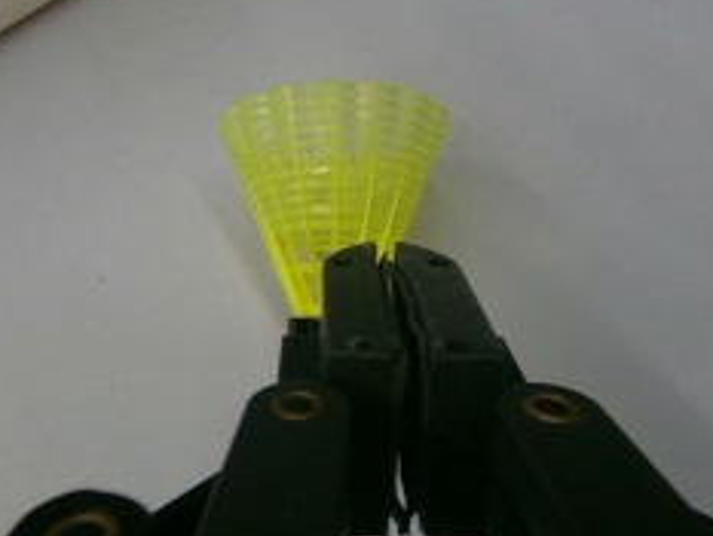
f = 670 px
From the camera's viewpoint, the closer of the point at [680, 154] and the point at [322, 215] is the point at [322, 215].
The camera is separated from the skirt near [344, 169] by 16.5 centimeters.
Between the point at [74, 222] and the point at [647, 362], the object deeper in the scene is the point at [74, 222].
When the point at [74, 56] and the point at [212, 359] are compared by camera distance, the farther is the point at [74, 56].
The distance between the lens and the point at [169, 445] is 19.0 centimeters.
